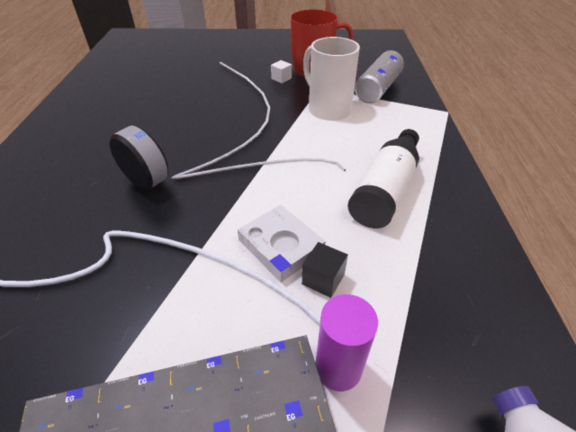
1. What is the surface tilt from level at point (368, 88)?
Roughly 90 degrees.
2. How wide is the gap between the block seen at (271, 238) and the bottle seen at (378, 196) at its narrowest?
Roughly 6.0 cm.
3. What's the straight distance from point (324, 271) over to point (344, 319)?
Roughly 10.0 cm.
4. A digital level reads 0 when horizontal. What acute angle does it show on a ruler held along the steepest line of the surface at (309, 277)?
Roughly 90 degrees.
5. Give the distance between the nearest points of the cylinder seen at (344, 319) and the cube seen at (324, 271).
Roughly 5.3 cm.
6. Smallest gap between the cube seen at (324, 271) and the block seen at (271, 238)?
Roughly 0.4 cm.
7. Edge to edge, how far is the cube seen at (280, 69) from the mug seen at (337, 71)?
Roughly 7.0 cm.
